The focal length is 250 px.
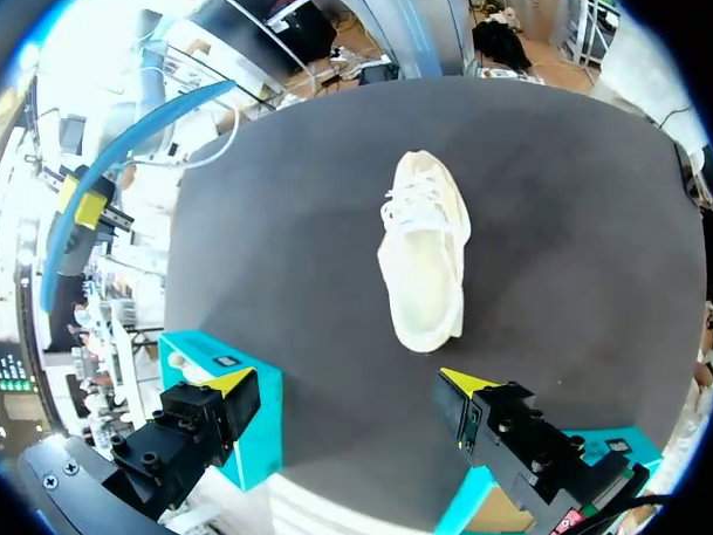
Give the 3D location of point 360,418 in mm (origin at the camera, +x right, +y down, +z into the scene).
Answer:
(8, 273, 390)

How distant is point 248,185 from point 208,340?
0.42 meters

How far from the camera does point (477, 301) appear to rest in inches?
13.15

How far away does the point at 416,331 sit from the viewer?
0.874 feet

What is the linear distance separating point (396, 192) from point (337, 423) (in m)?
0.42

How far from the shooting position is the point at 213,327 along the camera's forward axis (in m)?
0.58

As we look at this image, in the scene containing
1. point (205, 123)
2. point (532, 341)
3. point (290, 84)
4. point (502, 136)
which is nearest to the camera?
point (532, 341)

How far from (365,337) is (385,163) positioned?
0.31 metres

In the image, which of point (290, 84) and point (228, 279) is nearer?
point (228, 279)

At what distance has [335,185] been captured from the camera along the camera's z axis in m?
0.45

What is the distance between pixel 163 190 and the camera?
0.99 metres

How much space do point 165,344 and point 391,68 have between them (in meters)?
1.49

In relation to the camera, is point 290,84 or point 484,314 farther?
point 290,84

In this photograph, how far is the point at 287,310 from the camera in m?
0.47

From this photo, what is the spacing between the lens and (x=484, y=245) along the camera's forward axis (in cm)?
33.7

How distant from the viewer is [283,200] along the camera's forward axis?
1.655 feet

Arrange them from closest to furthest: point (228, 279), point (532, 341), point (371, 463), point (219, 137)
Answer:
point (532, 341)
point (371, 463)
point (228, 279)
point (219, 137)

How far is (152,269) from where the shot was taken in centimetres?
219.3

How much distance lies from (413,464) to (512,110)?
2.199 ft

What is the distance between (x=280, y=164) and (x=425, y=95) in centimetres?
35.4

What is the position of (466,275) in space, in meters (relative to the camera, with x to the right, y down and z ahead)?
(0.164, 0.011, 0.344)

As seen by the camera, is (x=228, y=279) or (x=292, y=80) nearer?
(x=228, y=279)

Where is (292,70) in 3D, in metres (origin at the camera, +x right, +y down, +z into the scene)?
(-0.562, -1.801, 1.671)
